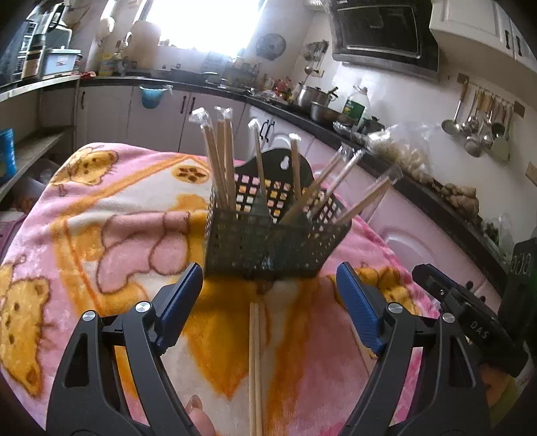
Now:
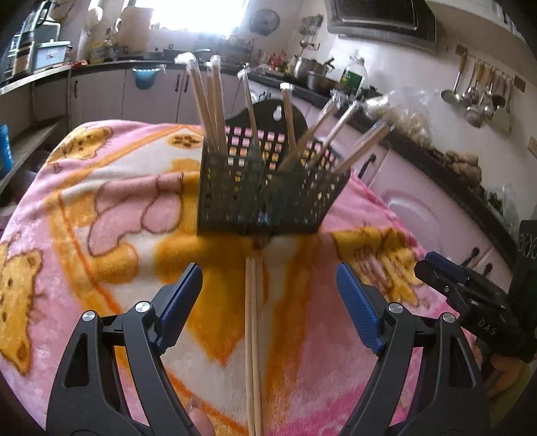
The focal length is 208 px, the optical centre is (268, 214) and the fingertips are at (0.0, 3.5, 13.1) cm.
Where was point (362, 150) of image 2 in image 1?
[364, 202]
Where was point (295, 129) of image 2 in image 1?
[301, 177]
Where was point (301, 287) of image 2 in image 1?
[301, 329]
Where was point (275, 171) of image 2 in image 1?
[279, 219]
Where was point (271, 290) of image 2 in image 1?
[272, 333]
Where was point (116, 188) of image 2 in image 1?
[123, 223]
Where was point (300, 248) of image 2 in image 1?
[300, 292]
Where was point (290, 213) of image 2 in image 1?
[292, 259]
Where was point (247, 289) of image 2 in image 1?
[251, 332]
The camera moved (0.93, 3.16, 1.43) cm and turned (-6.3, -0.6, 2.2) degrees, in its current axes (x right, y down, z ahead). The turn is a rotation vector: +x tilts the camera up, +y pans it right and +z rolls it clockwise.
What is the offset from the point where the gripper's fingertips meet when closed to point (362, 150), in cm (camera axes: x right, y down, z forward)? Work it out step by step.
Same point in image 1: (364, 202)
Lens distortion: too large to triangulate
Depth by eye ≈ 22.4 cm
Right of the camera ≈ 11.4 cm
Down from the camera ≈ -7.7 cm
Offset = (right, down, depth) - fingertips = (11.4, -7.7, 22.4) - (0.0, 3.5, 13.1) = (11.4, -11.2, 9.3) cm
Between the fingers? no
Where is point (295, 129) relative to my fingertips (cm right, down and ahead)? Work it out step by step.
Same point in image 1: (301, 177)
Lens distortion: too large to triangulate
Depth by eye ≈ 26.1 cm
Right of the camera ≈ 3.6 cm
Down from the camera ≈ -11.4 cm
Offset = (right, down, depth) - fingertips = (3.6, -11.4, 26.1) - (0.0, 3.5, 13.1) = (3.6, -14.9, 13.0) cm
Between the fingers? no
